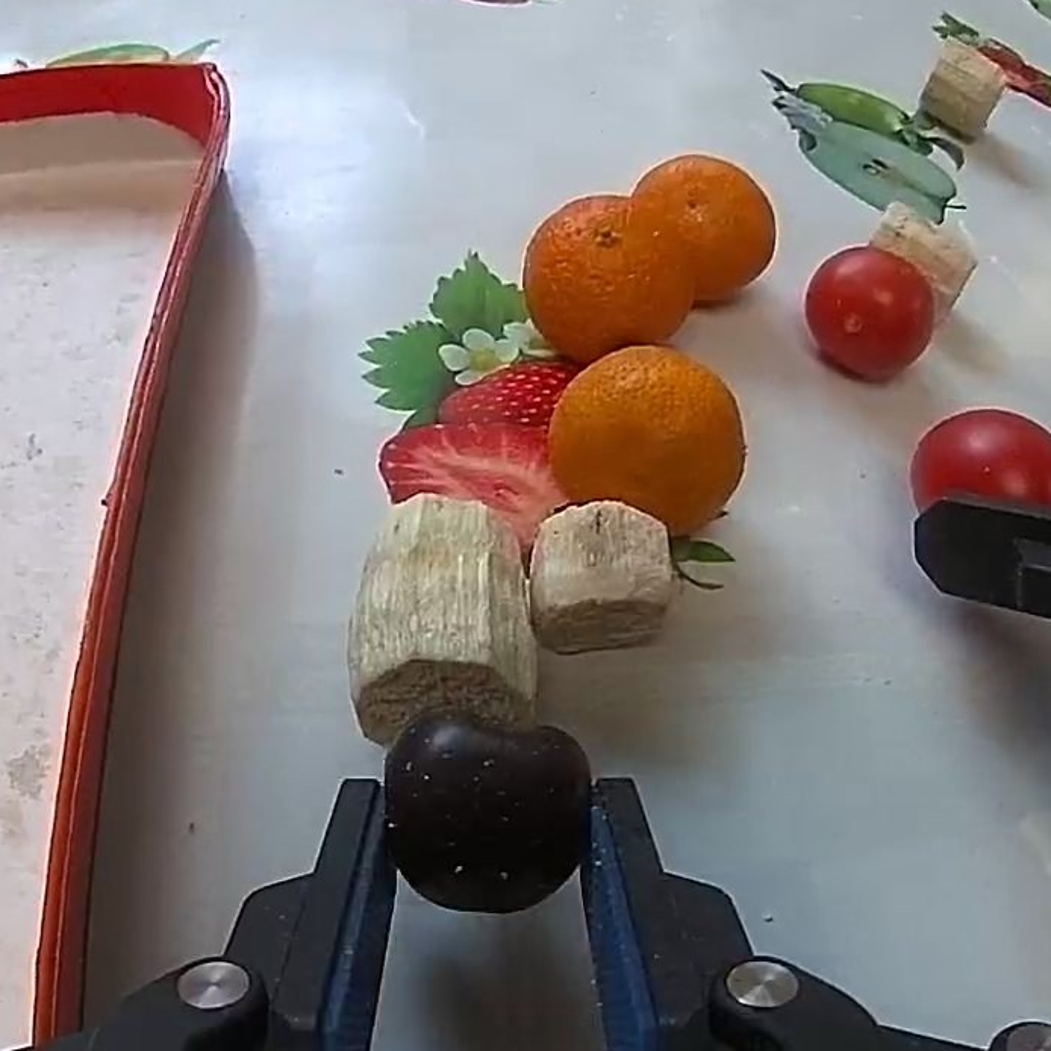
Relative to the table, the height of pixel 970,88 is 2.3cm.
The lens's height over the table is 14.0cm.
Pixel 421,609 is 2.4cm above the table.
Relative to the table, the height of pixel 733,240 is 2.2cm.
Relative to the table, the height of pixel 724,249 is 2.0cm.
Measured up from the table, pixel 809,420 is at 0.0cm.
